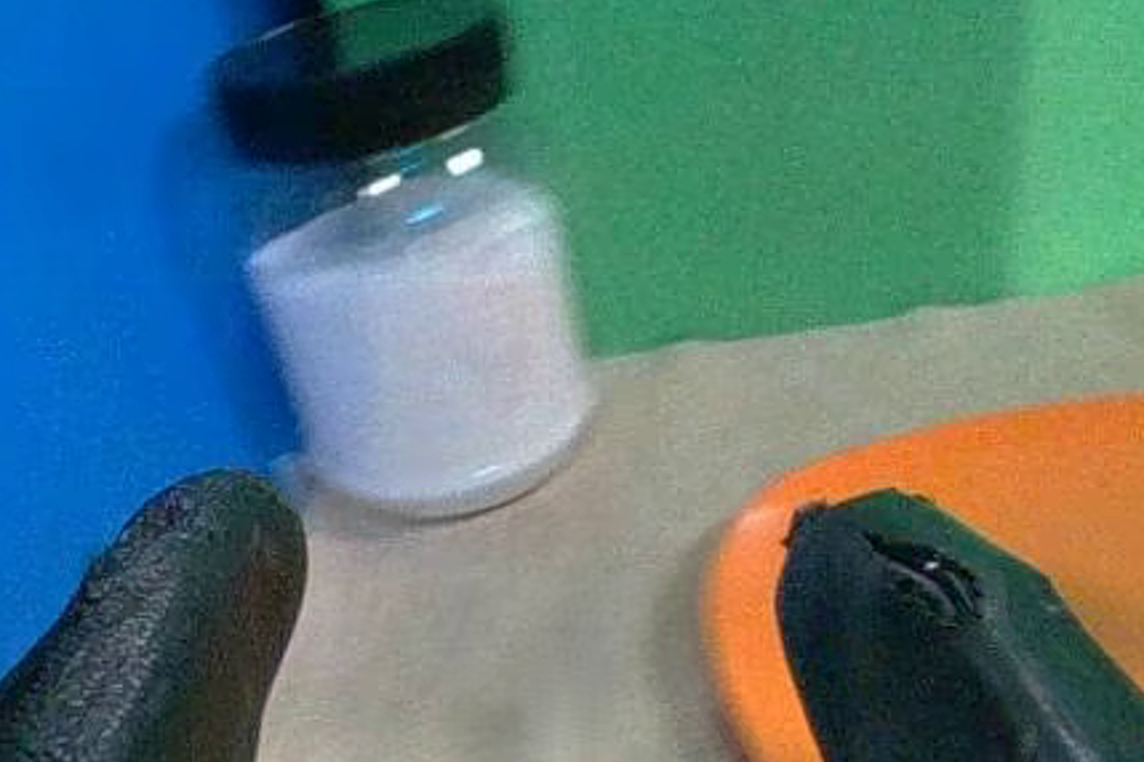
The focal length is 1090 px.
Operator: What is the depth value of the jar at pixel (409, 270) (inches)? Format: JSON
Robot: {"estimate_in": 13.0}
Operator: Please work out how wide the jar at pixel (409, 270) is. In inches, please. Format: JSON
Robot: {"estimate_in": 4.1}
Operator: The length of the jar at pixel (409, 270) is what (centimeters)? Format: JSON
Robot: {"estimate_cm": 17.0}
